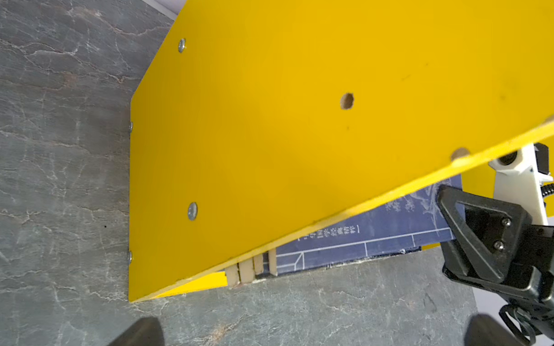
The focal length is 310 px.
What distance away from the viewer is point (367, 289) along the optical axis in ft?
1.606

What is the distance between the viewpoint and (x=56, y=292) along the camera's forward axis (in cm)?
26.7

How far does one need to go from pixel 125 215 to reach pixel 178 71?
14.7cm

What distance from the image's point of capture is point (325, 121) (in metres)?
0.119

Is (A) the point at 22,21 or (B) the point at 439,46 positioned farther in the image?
(A) the point at 22,21

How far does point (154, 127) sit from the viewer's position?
0.937 ft

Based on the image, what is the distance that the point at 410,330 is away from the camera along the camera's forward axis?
1.712ft

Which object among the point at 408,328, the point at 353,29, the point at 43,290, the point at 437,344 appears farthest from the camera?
the point at 437,344

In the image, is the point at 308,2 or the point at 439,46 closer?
the point at 439,46

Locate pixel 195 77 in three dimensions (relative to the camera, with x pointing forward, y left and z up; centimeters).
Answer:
(22.5, 5.7, 6.4)

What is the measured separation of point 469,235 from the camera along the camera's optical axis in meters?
0.235

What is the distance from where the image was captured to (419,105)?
0.088 metres

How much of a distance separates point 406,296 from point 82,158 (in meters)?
0.535

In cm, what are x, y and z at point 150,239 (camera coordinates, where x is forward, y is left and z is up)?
(26.5, 10.1, -5.0)

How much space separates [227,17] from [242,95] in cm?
5.8

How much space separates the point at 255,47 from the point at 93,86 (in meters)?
0.253

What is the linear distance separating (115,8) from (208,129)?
29.4cm

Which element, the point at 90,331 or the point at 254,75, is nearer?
the point at 254,75

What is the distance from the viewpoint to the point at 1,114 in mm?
287

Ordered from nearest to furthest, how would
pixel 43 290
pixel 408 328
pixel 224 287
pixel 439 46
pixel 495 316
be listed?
pixel 439 46 < pixel 43 290 < pixel 224 287 < pixel 408 328 < pixel 495 316

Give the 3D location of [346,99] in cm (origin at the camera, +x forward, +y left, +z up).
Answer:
(11.2, -2.6, 2.6)

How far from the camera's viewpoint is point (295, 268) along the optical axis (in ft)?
0.558
